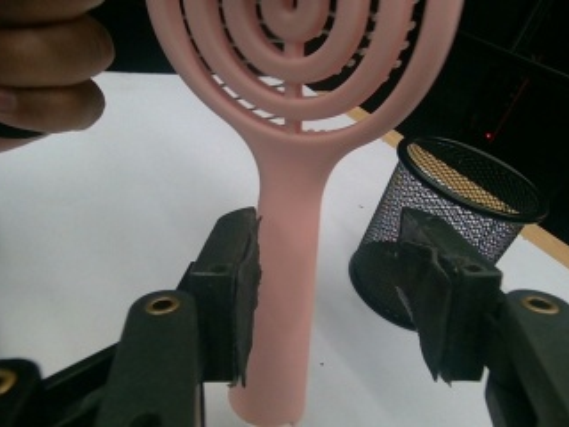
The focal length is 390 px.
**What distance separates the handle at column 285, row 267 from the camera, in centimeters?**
Estimated at 11.2 centimeters.

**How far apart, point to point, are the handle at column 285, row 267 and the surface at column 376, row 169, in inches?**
Around 13.2 inches.

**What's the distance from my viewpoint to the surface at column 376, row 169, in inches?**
16.7 inches or so.

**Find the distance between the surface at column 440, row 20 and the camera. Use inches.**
The depth is 3.4 inches.

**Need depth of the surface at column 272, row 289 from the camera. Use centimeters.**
Maybe 11.4 centimeters.

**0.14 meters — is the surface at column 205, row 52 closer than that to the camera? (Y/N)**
Y

